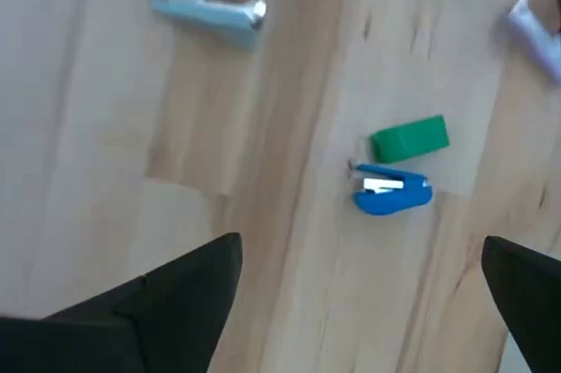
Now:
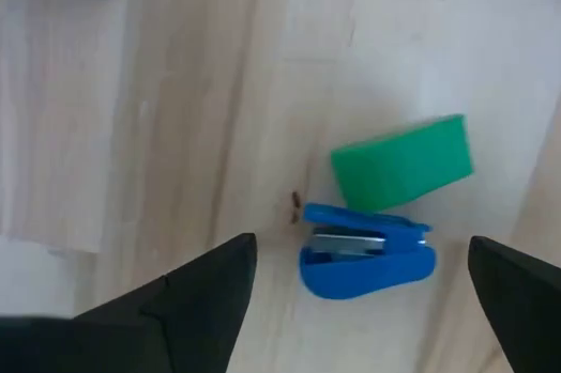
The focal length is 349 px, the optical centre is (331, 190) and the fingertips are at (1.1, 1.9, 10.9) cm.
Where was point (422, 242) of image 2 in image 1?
[424, 184]
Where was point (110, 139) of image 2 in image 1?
[243, 132]
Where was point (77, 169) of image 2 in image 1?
[223, 146]
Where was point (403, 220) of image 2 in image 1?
[412, 170]
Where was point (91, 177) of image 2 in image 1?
[231, 151]
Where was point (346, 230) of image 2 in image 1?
[381, 176]
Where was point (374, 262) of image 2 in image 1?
[397, 193]
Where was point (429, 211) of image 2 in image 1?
[426, 168]
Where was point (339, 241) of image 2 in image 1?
[378, 182]
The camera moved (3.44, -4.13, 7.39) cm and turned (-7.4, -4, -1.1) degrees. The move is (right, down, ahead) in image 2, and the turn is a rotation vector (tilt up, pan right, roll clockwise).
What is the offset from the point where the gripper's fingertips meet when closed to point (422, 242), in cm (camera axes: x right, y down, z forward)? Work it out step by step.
In image 1: (424, 184)
Lens distortion: small
Corrected for the turn = (424, 184) rotated by (7.4, 4, 1.1) degrees = (452, 140)
Shift in y = 140 − 242 = -102 px
Pixels from centre = 140 − 190 = -50 px
Depth = (focal length × move down − pixels from centre × move ahead) / shift = (349 × (-4.13) − (-50) × 7.39) / (-102) = (-1441.37 − (-369.5)) / (-102) = -1071.87 / (-102) = 10.5 cm
Right of the camera = (x − centre x) × depth / focal length = (422 − 331) × 10.5 / 349 = 2.7 cm
Down from the camera = (y − centre y) × depth / focal length = (242 − 190) × 10.5 / 349 = 1.6 cm
Offset = (right, down, depth) − fingertips = (2.7, 1.6, 10.5) − (1.1, 1.9, 10.9) = (1.6, -0.3, -0.4) cm
Between the fingers? yes
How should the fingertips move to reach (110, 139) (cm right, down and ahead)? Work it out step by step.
In image 1: (243, 132)
Lens distortion: small
Corrected for the turn = (243, 132) rotated by (7.4, 4, 1.1) degrees = (268, 84)
Shift in x = 268 − 110 = 158 px
Pixels from centre = 268 − 331 = -63 px
Depth = (focal length × move right − pixels from centre × move ahead) / shift = (349 × 3.44 − (-63) × 7.39) / 158 = (1200.56 − (-465.57)) / 158 = 1666.13 / 158 = 10.5 cm
Right of the camera = (x − centre x) × depth / focal length = (110 − 331) × 10.5 / 349 = -6.6 cm
Down from the camera = (y − centre y) × depth / focal length = (139 − 190) × 10.5 / 349 = -1.5 cm
Offset = (right, down, depth) − fingertips = (-6.6, -1.5, 10.5) − (1.1, 1.9, 10.9) = (-7.7, -3.4, -0.4) cm
Between the fingers? no
